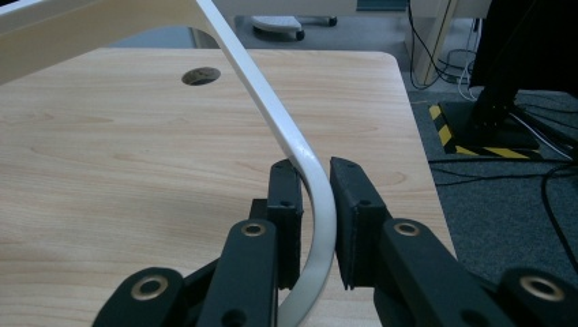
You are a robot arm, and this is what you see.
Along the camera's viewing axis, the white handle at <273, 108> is 11.0 centimetres out.
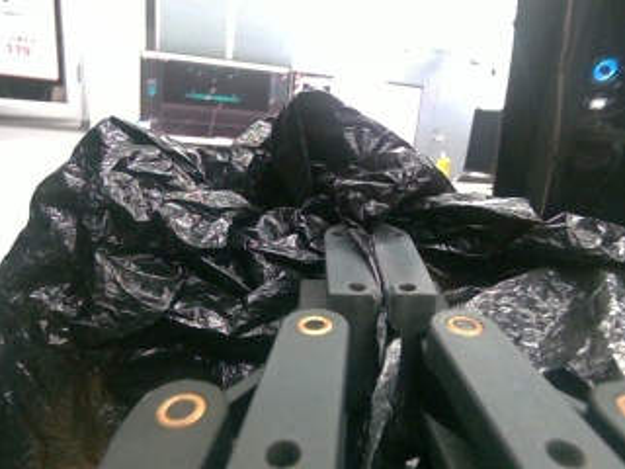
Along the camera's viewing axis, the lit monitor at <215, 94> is 173.2 centimetres out.
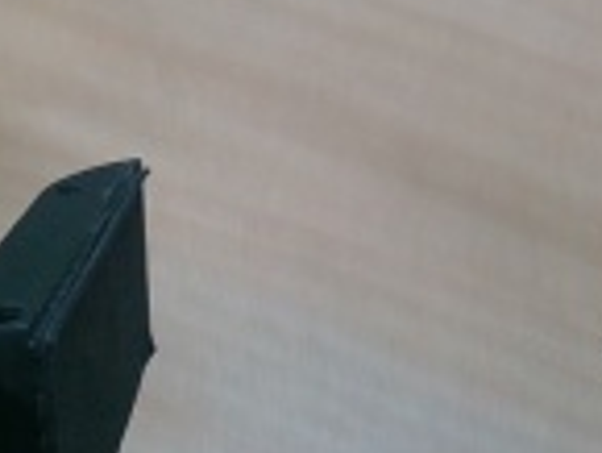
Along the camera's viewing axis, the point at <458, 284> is 19.2 centimetres out.
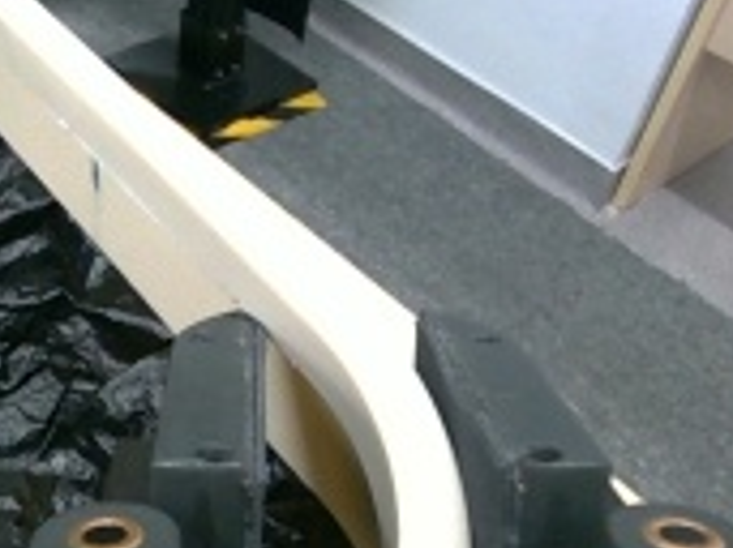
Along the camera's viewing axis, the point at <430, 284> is 147.8 centimetres out.
